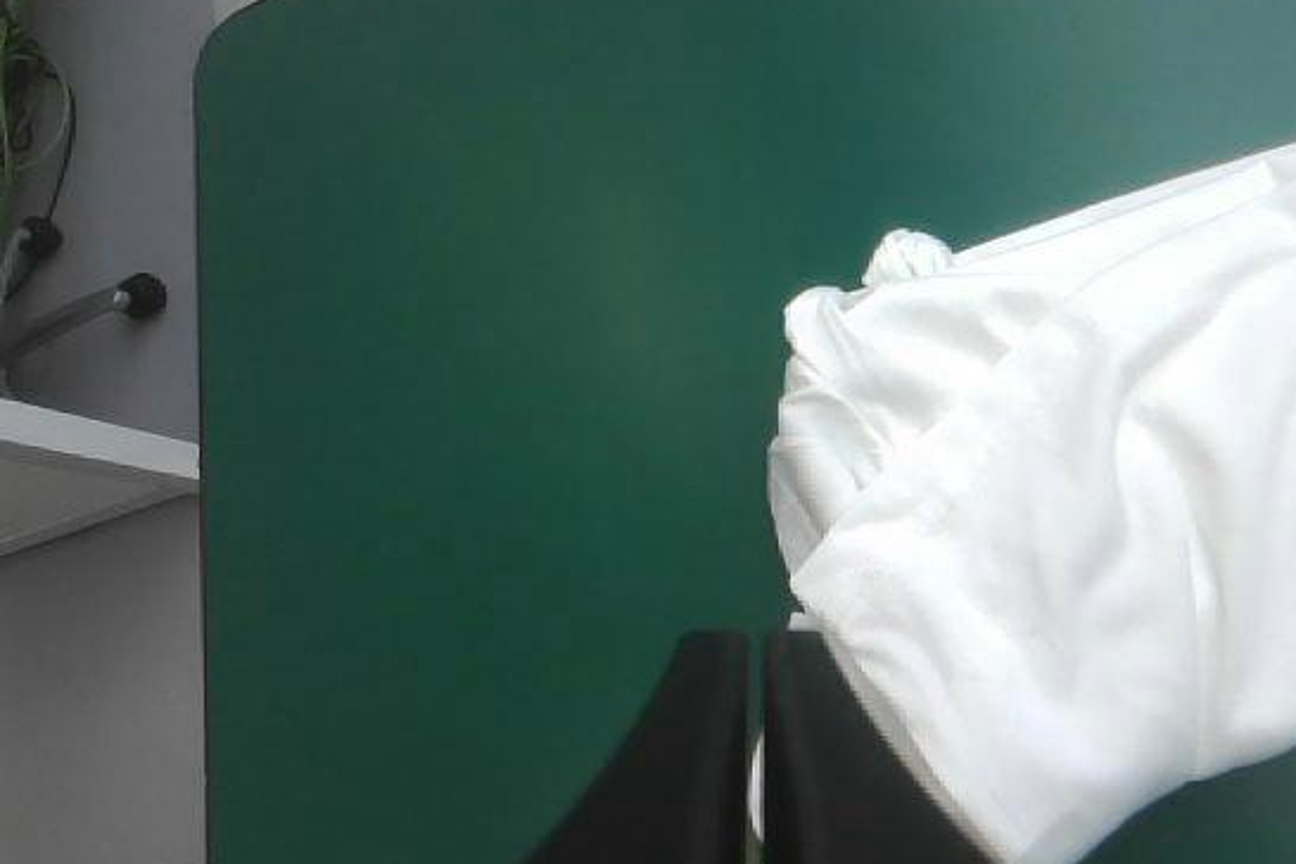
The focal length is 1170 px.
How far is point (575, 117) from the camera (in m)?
0.493
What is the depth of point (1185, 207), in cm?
37.2
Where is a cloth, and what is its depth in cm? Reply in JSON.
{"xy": [1247, 380], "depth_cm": 32.6}
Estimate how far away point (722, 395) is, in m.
0.437
